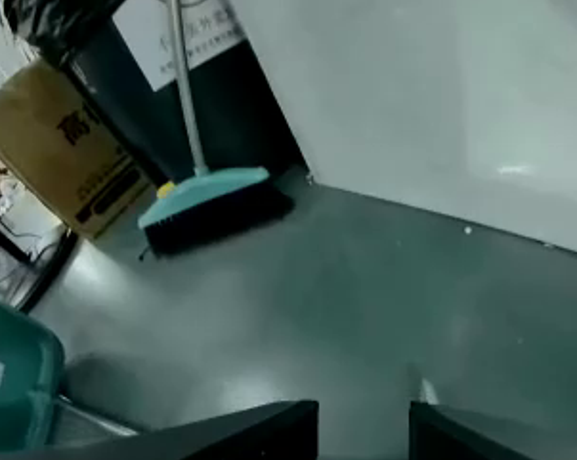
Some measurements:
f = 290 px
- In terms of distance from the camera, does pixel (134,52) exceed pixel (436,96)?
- Yes.
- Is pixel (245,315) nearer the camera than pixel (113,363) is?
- Yes.
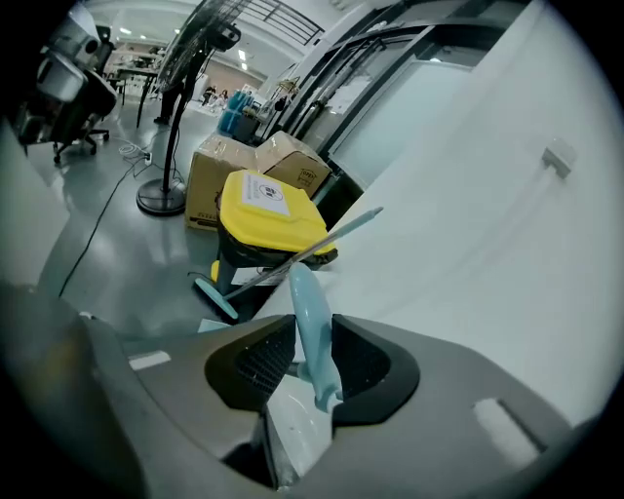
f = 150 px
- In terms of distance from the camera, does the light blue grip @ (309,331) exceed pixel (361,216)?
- No.
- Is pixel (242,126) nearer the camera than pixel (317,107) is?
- No.
